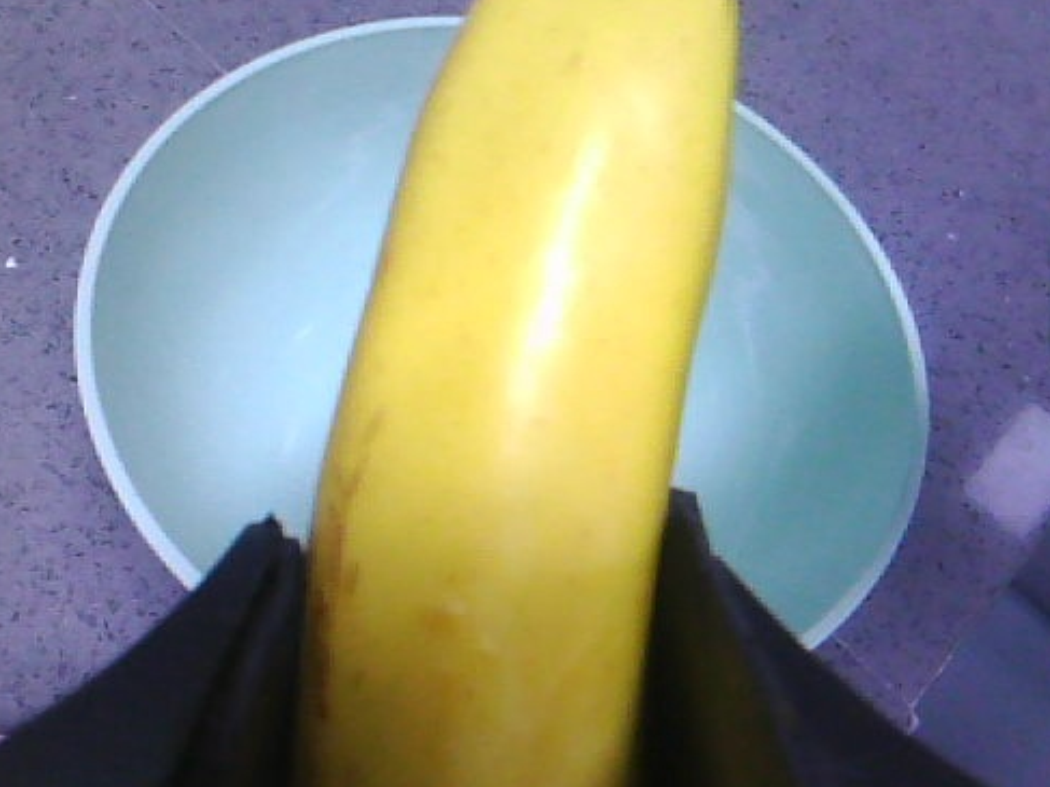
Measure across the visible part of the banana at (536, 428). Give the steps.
Physical span ≈ 3.5 cm
Edges: (342, 400), (675, 448)
Apparent span = sqrt((675 - 342)^2 + (448 - 400)^2) = 336 px
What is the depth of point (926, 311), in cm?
39.7
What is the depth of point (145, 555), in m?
0.30
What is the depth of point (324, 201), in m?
0.31
